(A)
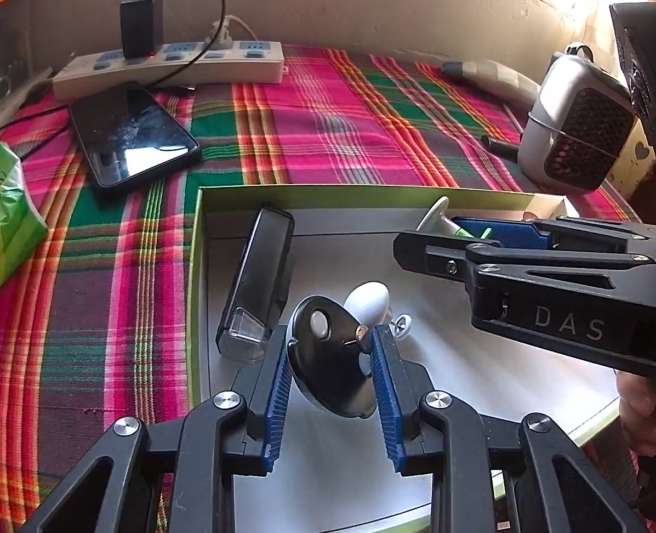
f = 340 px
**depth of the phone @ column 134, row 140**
Around 19.8 cm

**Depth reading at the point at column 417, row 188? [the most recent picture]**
Around 17.1 cm

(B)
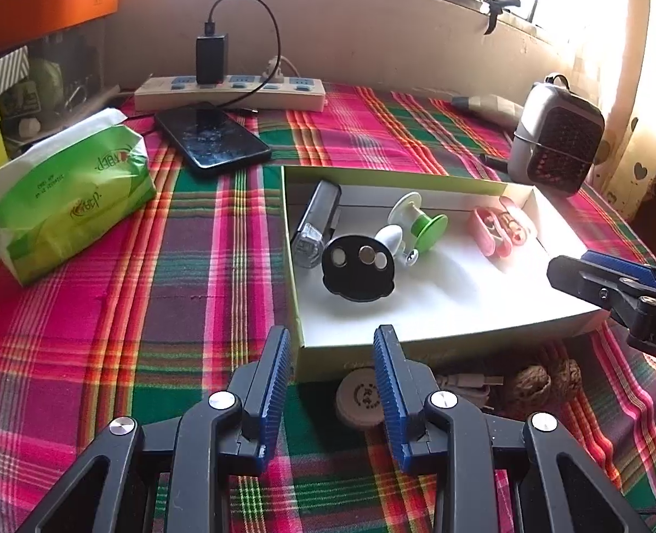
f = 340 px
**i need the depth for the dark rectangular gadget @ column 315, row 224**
Around 20.4 cm

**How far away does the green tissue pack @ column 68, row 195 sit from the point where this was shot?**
Around 17.8 cm

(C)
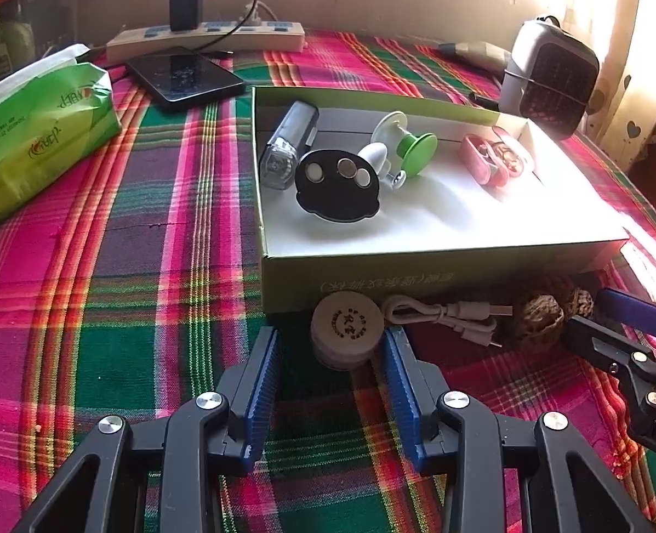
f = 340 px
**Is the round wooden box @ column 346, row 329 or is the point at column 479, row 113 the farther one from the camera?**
The point at column 479, row 113

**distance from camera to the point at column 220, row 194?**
Around 17.8 cm

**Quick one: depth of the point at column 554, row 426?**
Around 6.3 cm

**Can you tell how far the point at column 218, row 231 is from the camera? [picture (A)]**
Around 15.9 cm

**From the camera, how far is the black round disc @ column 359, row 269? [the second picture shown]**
Around 19.9 cm

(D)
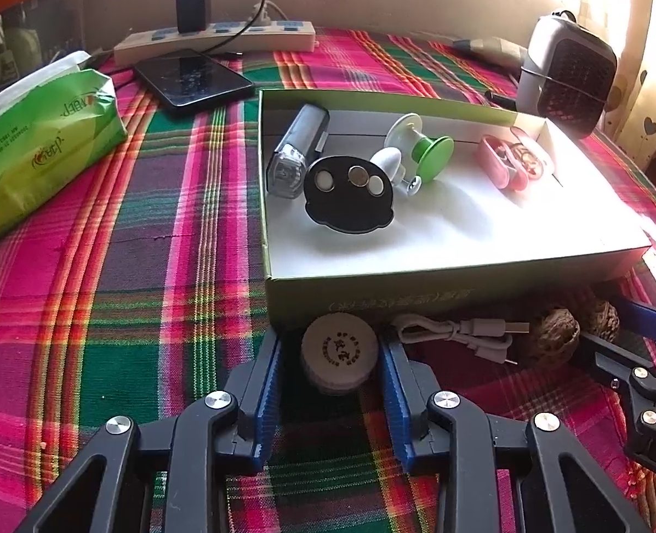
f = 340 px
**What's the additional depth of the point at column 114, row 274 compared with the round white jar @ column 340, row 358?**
Around 2.5 cm

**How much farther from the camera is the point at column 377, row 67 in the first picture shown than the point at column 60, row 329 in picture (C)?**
27.6 cm

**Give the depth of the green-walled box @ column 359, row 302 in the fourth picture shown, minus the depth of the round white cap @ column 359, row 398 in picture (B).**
-2.4 cm

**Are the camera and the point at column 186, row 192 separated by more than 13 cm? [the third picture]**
Yes

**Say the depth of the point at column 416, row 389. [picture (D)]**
Around 8.6 cm

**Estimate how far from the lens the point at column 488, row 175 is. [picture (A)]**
Around 26.6 cm

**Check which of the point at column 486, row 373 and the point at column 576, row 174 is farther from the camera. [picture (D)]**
The point at column 576, row 174

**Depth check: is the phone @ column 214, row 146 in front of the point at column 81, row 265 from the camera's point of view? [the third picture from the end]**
No

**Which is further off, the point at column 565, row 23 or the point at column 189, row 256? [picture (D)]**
The point at column 565, row 23

